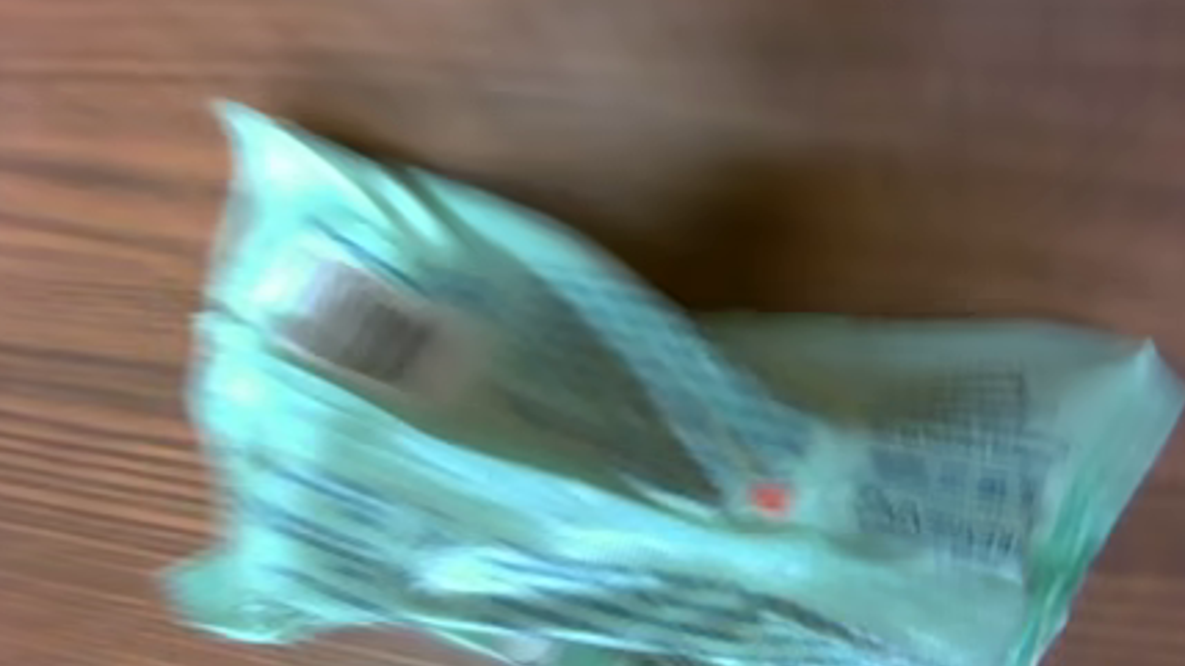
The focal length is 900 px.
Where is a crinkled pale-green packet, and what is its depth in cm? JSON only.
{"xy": [727, 509], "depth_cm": 12.7}
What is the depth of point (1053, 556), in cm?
12.7
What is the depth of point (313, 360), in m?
0.131
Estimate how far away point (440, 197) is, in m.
0.128
